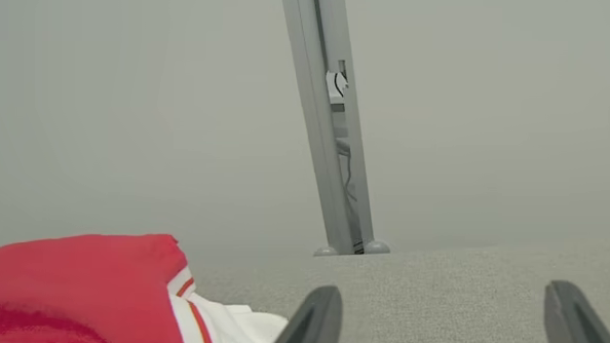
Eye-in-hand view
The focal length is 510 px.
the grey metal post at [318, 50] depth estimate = 69.6cm.
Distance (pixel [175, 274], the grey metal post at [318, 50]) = 44.1cm.
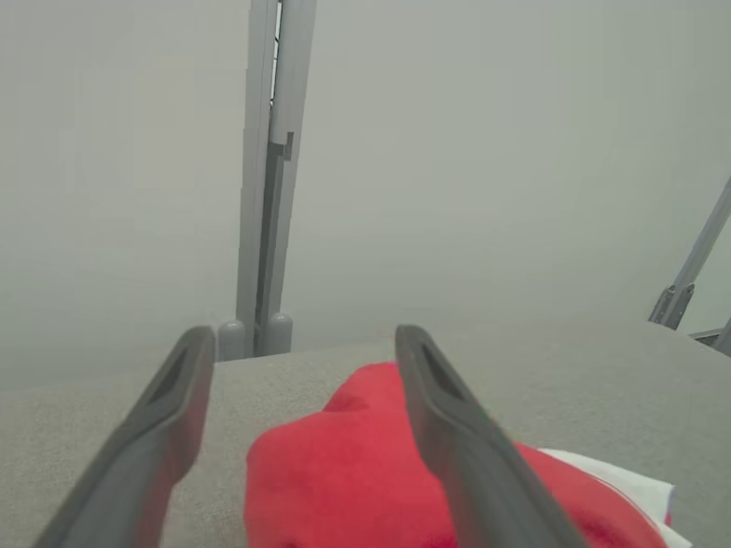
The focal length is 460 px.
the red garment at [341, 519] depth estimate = 13.8cm.
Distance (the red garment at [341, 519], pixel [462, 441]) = 8.2cm.
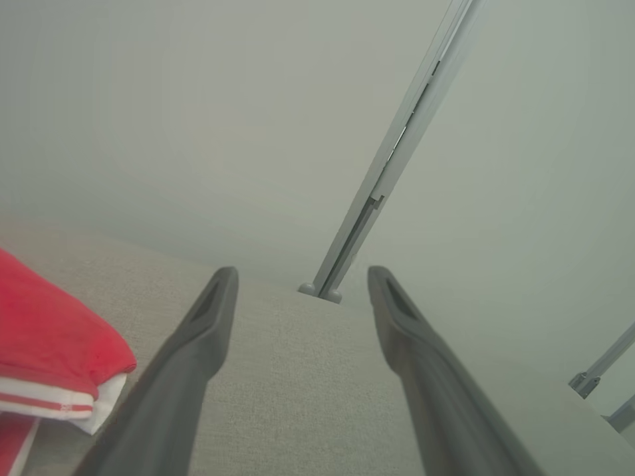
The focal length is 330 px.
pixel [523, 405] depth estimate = 47.6cm.
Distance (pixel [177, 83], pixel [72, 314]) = 51.6cm.
